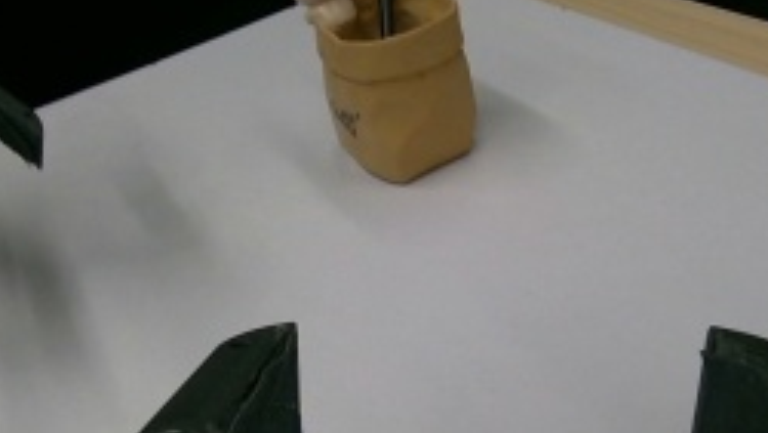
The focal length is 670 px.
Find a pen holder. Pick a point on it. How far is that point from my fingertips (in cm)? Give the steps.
Where the fingertips would meet: pixel (485, 358), depth ≈ 11.2 cm
Pen holder: pixel (397, 87), depth ≈ 31.2 cm
Ahead = object depth - fingertip depth = 31.2 - 11.2 = 20.0 cm
Right of the fingertips ≈ -2.5 cm
Down from the fingertips ≈ -11.5 cm
Total distance = √(ahead² + right² + down²) = √(20.0² + (-2.5)² + (-11.5)²) = 23.2 cm
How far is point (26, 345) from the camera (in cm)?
31.4
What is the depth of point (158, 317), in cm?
31.1
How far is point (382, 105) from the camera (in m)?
0.318
